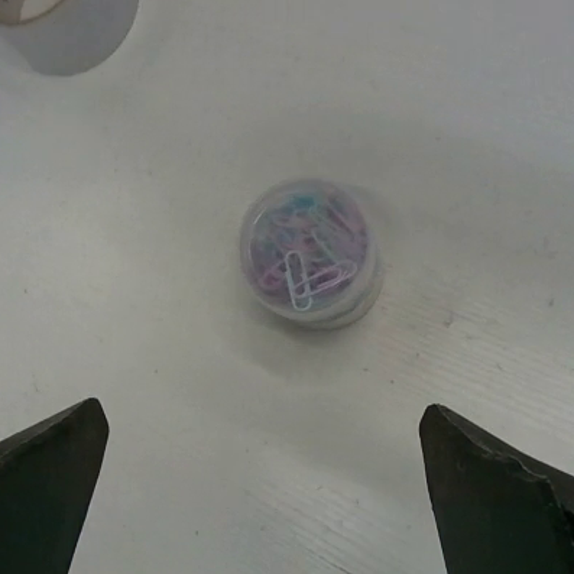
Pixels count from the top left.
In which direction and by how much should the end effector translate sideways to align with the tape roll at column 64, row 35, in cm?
12.2 centimeters to the left
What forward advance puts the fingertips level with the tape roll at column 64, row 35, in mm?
about 261 millimeters
